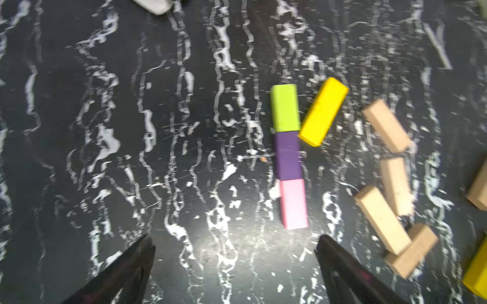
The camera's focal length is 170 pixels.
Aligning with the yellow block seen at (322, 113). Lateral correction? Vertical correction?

Roughly 116 millimetres right and 23 millimetres up.

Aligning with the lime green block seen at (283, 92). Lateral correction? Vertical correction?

Roughly 61 millimetres right and 48 millimetres up.

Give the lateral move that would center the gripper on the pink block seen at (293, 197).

It comes to 73 millimetres right.

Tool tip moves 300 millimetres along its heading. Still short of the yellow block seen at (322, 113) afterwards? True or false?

False.

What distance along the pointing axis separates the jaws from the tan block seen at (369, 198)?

The tan block seen at (369, 198): 119 millimetres.

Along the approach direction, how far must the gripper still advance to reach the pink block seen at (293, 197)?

112 millimetres.

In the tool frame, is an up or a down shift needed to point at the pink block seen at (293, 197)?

Go down.

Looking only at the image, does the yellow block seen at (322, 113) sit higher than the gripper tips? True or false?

True.

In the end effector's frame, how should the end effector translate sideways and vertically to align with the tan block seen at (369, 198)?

Move the gripper 182 millimetres right and 76 millimetres down.

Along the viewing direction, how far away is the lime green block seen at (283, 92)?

About 231 millimetres.

